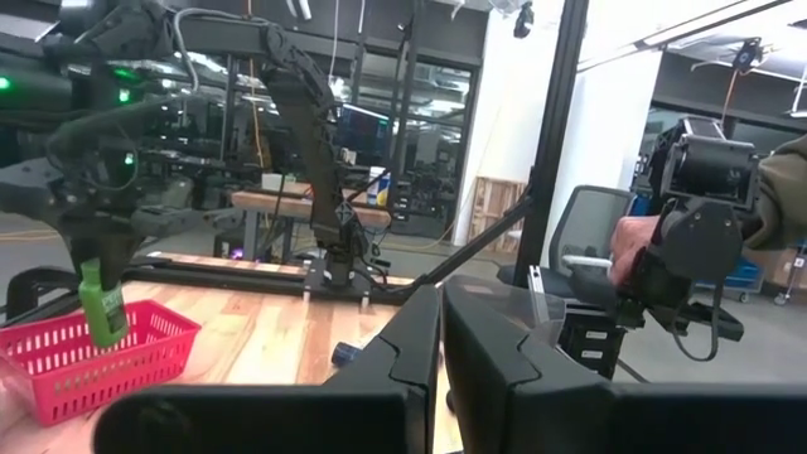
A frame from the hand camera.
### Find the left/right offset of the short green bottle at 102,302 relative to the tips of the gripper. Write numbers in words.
Thirty-two centimetres left

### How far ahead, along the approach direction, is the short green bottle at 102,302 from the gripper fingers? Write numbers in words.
Twenty-seven centimetres

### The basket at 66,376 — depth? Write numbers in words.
Thirty-five centimetres

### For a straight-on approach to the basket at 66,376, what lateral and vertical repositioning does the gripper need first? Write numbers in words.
Thirty centimetres left, then eighteen centimetres down

